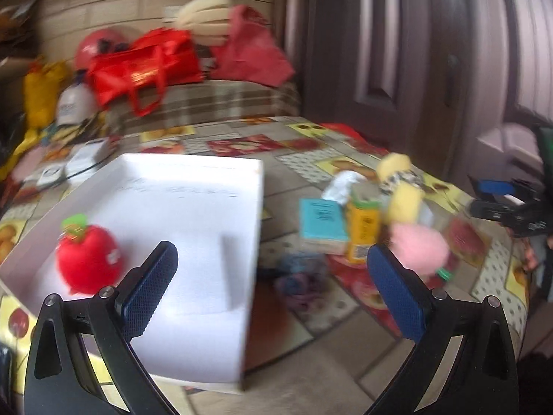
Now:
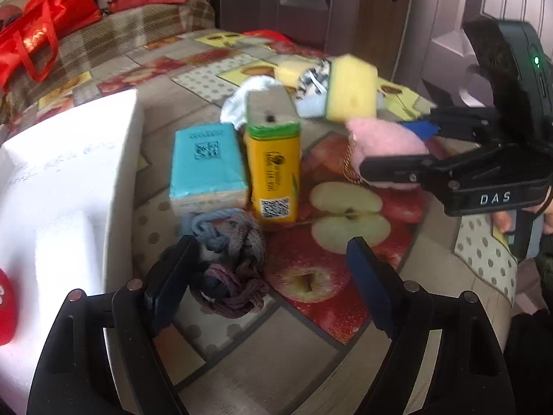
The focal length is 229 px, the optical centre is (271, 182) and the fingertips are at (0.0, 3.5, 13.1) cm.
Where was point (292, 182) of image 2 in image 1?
[374, 235]
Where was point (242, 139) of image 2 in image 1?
[343, 213]
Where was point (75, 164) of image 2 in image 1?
[202, 199]
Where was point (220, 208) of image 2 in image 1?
[328, 250]
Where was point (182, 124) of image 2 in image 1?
[292, 195]
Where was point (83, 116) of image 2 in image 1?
[211, 167]
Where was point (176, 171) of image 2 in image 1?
[306, 223]
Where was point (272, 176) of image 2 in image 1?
[365, 230]
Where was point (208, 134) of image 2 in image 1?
[323, 205]
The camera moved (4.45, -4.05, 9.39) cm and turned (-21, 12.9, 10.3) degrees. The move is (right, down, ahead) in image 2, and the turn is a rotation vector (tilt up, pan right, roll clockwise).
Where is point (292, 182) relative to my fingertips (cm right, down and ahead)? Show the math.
In image 1: (374, 235)
Lens distortion: too large to triangulate
Depth ≈ 12.4 cm
Right of the camera = (x − centre x) × depth / focal length = (292 − 271) × 12.4 / 229 = 1.1 cm
Down from the camera = (y − centre y) × depth / focal length = (182 − 182) × 12.4 / 229 = 0.0 cm
From the fingertips = (right, down, depth) − fingertips = (1.1, 0.0, 12.4) − (0.0, 3.5, 13.1) = (1.1, -3.5, -0.7) cm
Between the fingers? no
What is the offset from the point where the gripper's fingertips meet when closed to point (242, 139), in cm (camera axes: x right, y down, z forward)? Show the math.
In image 1: (343, 213)
Lens distortion: too large to triangulate
Depth ≈ 17.8 cm
Right of the camera = (x − centre x) × depth / focal length = (242 − 271) × 17.8 / 229 = -2.3 cm
Down from the camera = (y − centre y) × depth / focal length = (139 − 182) × 17.8 / 229 = -3.3 cm
From the fingertips = (right, down, depth) − fingertips = (-2.3, -3.3, 17.8) − (0.0, 3.5, 13.1) = (-2.3, -6.8, 4.7) cm
Between the fingers? no
